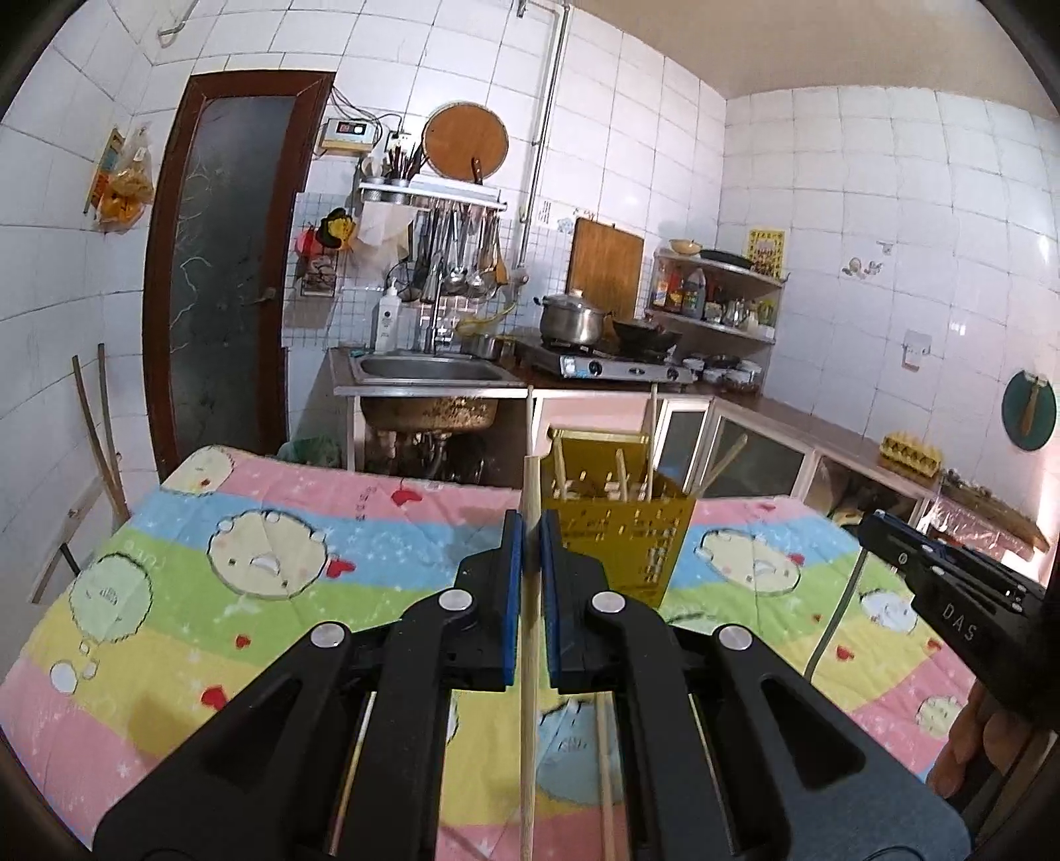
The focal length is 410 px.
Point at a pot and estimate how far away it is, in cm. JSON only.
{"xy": [572, 321], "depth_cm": 145.9}
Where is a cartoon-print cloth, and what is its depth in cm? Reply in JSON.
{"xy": [248, 551], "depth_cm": 33.4}
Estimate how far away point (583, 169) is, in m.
1.659
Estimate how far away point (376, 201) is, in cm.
122.0
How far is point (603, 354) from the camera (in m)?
1.617
